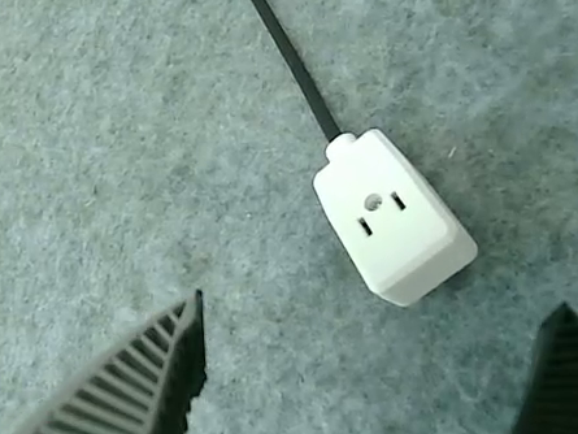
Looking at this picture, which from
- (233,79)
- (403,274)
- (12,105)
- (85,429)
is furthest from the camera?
(12,105)

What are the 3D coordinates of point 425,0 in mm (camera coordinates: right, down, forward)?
(47, -74, 201)

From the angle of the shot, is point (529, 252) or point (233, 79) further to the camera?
point (233, 79)

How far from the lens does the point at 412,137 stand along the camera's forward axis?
7.55 inches

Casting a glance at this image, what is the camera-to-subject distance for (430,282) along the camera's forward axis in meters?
0.165

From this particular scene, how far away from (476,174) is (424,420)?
0.073m

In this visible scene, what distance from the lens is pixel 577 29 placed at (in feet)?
0.567

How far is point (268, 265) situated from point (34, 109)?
18.3 cm

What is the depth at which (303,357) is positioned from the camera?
0.193 meters

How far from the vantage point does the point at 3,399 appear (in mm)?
267

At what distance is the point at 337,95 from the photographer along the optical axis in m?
0.211

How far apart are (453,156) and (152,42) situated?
160mm

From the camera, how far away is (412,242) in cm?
15.9

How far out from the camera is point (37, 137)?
1.001ft

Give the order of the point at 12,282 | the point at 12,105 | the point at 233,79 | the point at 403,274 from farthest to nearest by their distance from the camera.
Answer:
1. the point at 12,105
2. the point at 12,282
3. the point at 233,79
4. the point at 403,274

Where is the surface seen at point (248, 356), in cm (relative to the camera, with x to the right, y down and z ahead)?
(-1.4, 4.8, 20.4)

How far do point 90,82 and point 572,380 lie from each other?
0.262 meters

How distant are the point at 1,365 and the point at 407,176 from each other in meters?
0.216

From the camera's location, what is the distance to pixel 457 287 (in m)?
0.173

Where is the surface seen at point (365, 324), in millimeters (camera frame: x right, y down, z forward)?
(24, 33, 185)

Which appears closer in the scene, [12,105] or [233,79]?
[233,79]

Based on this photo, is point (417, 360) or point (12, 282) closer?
point (417, 360)

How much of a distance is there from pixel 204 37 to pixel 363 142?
112mm
